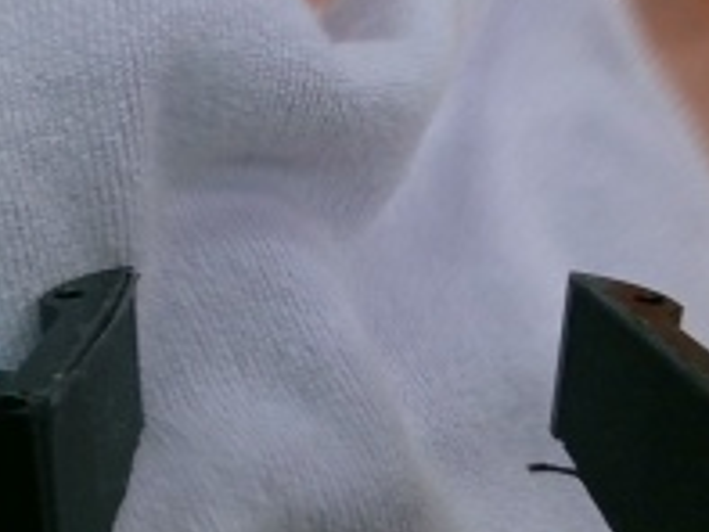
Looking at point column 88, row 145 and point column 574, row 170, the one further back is point column 574, row 170.
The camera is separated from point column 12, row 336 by 9 cm.
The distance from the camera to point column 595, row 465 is 10 cm.
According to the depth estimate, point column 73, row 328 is 8 cm from the camera.
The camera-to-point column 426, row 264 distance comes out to 20 cm.
